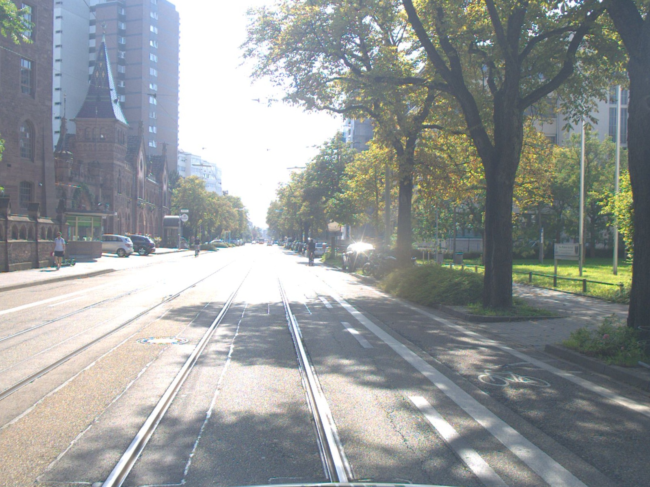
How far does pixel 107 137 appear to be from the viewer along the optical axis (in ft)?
202

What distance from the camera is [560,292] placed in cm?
2126

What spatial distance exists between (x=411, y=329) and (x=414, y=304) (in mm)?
5995

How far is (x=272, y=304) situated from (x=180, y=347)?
7.07 meters

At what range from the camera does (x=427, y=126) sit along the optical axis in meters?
26.5

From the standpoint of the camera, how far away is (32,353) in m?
8.82

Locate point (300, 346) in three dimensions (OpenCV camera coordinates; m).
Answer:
(-0.38, 1.50, 10.05)

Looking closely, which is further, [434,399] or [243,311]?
[243,311]

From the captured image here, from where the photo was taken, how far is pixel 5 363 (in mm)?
8019

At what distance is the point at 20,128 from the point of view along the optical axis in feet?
135

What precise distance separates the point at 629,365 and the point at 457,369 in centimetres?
235

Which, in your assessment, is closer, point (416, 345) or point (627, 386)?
point (627, 386)

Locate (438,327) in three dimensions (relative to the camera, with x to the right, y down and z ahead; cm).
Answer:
(220, 155, 1269)

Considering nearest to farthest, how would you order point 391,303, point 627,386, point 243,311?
point 627,386, point 243,311, point 391,303

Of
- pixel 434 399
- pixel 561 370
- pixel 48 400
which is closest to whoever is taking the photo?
pixel 48 400

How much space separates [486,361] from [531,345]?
2527 mm

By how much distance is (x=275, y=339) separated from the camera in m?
10.5

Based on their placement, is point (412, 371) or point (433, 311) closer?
point (412, 371)

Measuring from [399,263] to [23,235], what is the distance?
16351mm

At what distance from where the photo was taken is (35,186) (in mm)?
42579

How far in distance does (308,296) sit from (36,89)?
3181cm

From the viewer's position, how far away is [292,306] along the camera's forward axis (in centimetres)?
1604

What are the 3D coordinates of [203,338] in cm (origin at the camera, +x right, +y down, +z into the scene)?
(-196, 146, 1055)
